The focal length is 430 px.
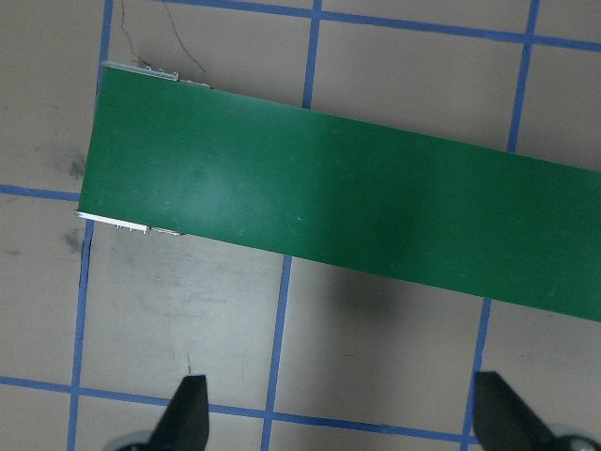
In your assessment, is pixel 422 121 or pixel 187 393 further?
pixel 422 121

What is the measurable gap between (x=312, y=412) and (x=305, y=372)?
5.0 centimetres

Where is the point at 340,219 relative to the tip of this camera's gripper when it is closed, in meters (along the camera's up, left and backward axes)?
(0.064, -0.025, -0.285)

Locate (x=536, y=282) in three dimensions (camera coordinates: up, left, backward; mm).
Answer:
(-59, -238, -445)

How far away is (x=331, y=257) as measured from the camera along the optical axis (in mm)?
447

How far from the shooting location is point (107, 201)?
1.462 feet

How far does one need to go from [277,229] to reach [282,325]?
0.14 meters

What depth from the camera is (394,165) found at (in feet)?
1.45

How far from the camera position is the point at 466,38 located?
1.638ft

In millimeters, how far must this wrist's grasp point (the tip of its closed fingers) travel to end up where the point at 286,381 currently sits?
392

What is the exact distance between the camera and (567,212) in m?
0.44

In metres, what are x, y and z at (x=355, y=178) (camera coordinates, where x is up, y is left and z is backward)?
(0.047, -0.052, -0.443)

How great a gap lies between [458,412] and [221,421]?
0.953 feet

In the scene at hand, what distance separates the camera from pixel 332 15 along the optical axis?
0.50 metres

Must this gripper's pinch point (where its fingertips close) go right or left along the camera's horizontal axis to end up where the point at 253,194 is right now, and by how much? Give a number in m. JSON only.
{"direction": "left", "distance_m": 0.065}

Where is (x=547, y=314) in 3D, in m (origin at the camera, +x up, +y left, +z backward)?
(-0.107, -0.290, -0.518)

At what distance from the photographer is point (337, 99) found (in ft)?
1.66

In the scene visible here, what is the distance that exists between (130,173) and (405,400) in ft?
1.34

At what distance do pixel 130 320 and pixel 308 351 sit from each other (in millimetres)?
219

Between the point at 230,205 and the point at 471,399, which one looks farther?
the point at 471,399

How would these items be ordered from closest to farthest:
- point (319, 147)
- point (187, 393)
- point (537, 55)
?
point (187, 393), point (319, 147), point (537, 55)

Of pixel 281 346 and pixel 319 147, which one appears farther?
pixel 281 346

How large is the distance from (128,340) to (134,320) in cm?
2.6

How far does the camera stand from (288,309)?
52.2cm

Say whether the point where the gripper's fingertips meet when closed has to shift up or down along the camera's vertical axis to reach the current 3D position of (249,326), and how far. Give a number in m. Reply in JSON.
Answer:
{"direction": "down", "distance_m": 0.064}

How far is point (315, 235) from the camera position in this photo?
1.463 feet

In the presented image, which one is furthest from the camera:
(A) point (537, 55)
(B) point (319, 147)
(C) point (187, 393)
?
(A) point (537, 55)
